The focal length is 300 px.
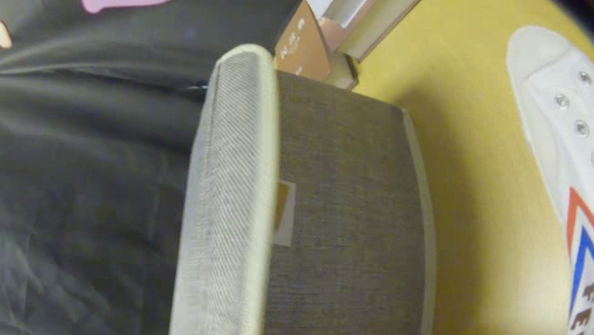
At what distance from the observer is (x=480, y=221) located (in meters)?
0.193

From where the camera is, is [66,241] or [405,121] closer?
[405,121]

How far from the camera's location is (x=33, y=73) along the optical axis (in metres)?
0.821

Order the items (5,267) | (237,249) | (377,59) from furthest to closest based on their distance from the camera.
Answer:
(5,267) → (377,59) → (237,249)

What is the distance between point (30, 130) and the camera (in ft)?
2.477

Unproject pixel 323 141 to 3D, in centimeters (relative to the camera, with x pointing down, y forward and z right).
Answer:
(-2.2, 21.6, 1.9)

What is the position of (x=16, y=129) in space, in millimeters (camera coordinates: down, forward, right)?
(-246, 733, -957)

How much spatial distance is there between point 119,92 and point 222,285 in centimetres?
106.2

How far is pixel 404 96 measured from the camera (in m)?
0.303

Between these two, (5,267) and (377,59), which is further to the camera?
(5,267)

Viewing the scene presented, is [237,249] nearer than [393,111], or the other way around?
[237,249]

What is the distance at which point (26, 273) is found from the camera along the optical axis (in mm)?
553

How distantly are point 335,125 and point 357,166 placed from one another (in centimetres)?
3.8

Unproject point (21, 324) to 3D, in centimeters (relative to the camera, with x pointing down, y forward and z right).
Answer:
(46.8, 47.0, -77.4)

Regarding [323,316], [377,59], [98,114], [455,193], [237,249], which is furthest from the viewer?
[98,114]

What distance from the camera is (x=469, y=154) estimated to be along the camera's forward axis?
21.6 centimetres

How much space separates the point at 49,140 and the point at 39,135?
5.5cm

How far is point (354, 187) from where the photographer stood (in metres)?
0.210

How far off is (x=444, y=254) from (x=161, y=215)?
79.2 cm

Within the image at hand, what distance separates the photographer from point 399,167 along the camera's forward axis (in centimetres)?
24.4

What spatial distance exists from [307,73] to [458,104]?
10.47 inches

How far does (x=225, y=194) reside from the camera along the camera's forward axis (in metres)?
0.128

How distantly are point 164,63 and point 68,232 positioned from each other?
0.713 m
